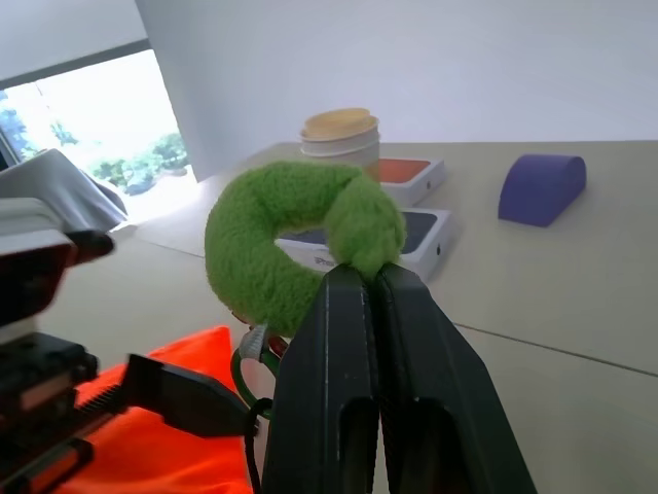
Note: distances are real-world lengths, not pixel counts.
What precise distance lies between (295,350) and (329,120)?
34.4cm

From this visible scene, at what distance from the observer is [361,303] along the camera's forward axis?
7.4 cm

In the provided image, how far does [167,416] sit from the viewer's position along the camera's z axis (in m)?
0.178

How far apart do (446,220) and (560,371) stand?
0.182 m

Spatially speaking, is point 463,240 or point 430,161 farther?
point 430,161

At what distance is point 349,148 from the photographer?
0.363 meters

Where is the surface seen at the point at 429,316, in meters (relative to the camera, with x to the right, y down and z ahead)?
(0.019, 0.012, 0.071)

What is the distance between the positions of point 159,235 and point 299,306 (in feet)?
1.841

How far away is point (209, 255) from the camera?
11.3cm

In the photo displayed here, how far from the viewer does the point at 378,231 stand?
96 millimetres

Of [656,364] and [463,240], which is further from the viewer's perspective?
[463,240]

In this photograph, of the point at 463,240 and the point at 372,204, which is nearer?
the point at 372,204

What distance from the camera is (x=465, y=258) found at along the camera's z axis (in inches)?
14.46

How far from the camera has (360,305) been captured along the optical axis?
2.89 inches

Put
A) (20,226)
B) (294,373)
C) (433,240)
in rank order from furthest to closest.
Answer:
(433,240), (20,226), (294,373)

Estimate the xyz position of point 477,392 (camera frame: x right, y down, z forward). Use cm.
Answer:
(2.3, 2.2, 6.1)

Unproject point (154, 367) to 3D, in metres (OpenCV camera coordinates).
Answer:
(-0.075, 0.055, 0.181)

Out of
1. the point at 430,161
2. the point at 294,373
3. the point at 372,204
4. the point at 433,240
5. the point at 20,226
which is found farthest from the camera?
the point at 430,161

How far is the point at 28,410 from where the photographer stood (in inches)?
5.83

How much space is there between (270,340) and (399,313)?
4.3 cm

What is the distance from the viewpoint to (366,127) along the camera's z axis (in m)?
0.367

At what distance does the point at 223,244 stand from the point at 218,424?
0.100 meters
